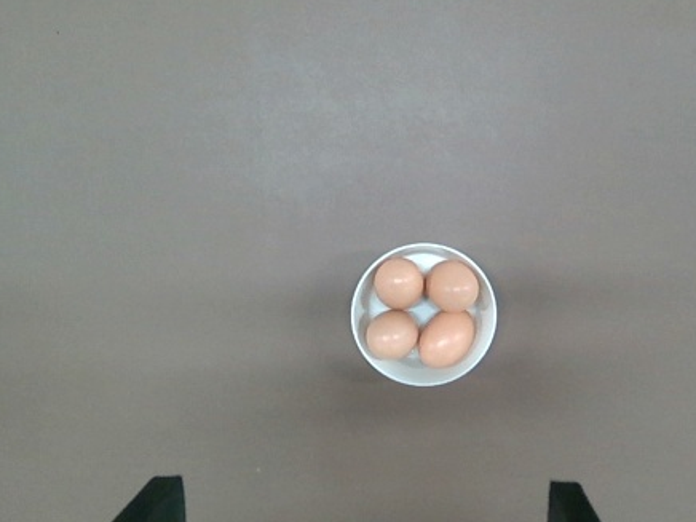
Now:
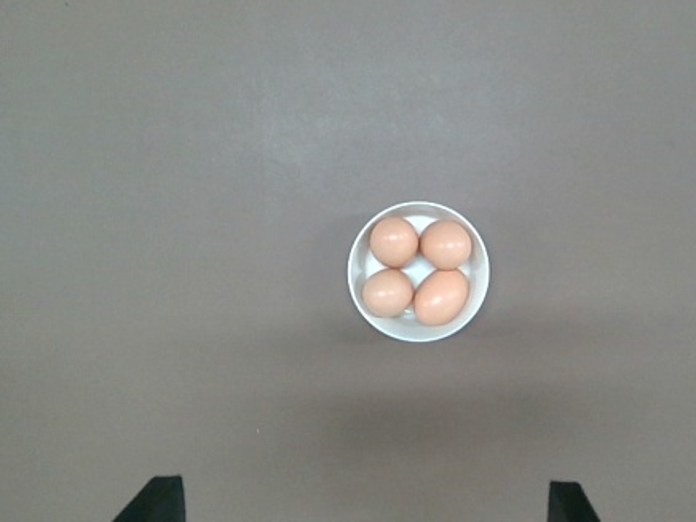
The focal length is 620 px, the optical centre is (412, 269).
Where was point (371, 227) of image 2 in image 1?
[375, 269]
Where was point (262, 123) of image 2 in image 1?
[262, 157]
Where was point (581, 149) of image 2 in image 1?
[592, 184]
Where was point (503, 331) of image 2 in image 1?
[510, 369]
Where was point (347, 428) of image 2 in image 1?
[350, 467]
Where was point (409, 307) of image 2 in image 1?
[414, 348]
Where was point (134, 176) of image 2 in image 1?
[131, 211]
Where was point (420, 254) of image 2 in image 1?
[425, 296]
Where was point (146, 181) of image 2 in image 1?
[142, 216]
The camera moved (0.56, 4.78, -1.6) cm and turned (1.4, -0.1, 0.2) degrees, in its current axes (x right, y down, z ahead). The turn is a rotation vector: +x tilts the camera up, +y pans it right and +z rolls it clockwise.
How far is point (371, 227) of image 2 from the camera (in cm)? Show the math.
Match in image 1: (375, 269)
Lens distortion: small
Without the rotation = (375, 269) rotated by (-1.4, 0.1, -0.2) degrees = (376, 284)
Parallax in y = 284 - 227 = 57 px
Pixels from centre = 284 - 269 = 15 px
Depth = (focal length * move down - pixels from centre * move ahead) / parallax = (620 * 4.78 - 15 * (-1.6)) / 57 = (2963.6 - (-24)) / 57 = 2987.6 / 57 = 52.4 cm
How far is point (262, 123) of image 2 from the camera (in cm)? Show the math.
Match in image 1: (262, 157)
Lens distortion: small
Without the rotation = (262, 157) rotated by (-1.4, 0.1, -0.2) degrees = (263, 173)
Parallax in y = 173 - 123 = 50 px
Pixels from centre = 173 - 269 = -96 px
Depth = (focal length * move down - pixels from centre * move ahead) / parallax = (620 * 4.78 - (-96) * (-1.6)) / 50 = (2963.6 - 153.6) / 50 = 2810 / 50 = 56.2 cm
